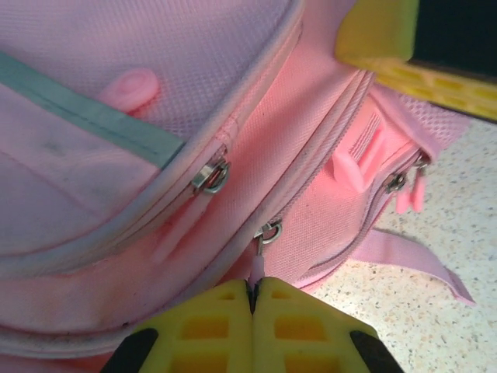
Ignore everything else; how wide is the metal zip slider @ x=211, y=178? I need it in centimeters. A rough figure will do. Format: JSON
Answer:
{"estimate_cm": 1}
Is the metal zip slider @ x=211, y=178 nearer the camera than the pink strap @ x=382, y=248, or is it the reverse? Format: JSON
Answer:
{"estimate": "metal zip slider"}
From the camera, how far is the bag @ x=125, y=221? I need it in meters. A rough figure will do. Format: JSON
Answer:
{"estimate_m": 0.08}
